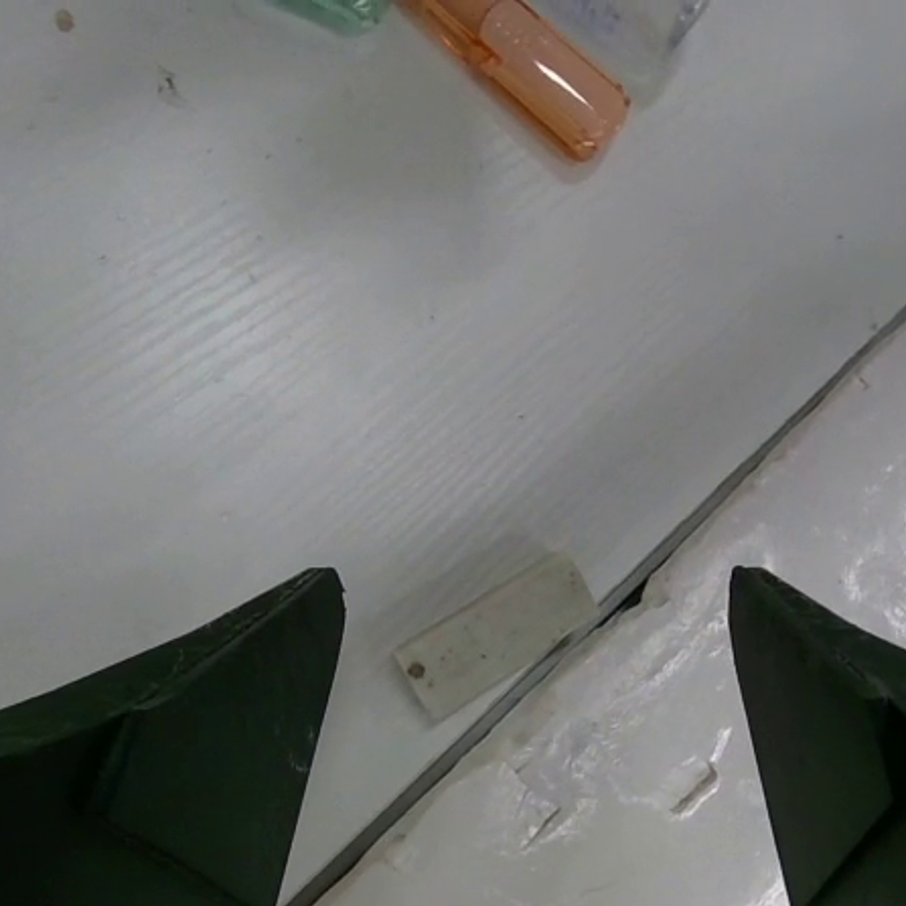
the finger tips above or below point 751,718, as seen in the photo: above
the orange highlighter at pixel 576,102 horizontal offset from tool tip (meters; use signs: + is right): 0.011
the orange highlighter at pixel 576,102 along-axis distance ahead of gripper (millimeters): 155
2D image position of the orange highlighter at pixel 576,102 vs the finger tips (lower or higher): higher
